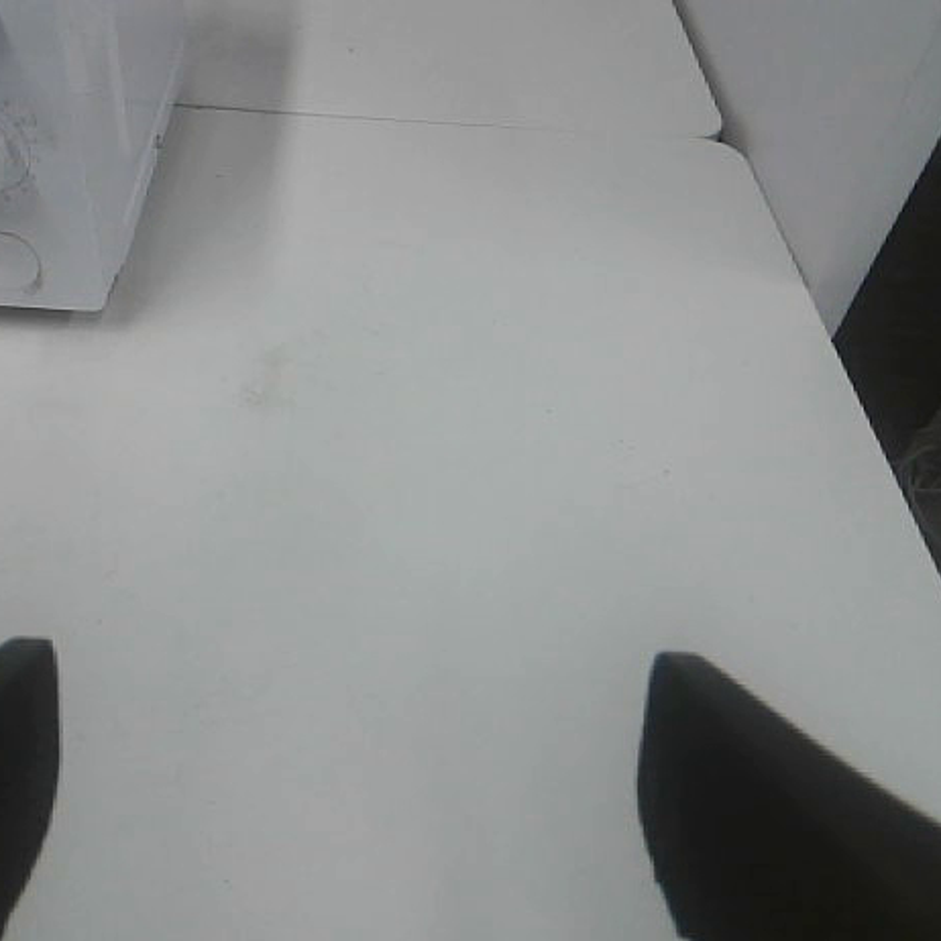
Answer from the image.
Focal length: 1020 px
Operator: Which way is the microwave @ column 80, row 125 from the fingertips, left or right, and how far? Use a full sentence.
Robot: Compared with the fingertips, the microwave @ column 80, row 125 sits off to the side by 118 mm to the left.
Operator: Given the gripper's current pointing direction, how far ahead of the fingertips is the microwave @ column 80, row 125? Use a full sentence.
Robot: The fingertips would come level with the microwave @ column 80, row 125 after a forward move of 378 mm.
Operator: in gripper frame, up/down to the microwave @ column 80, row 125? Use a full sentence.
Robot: The tool-frame vertical offset from the gripper line to the microwave @ column 80, row 125 comes out to 46 mm up.
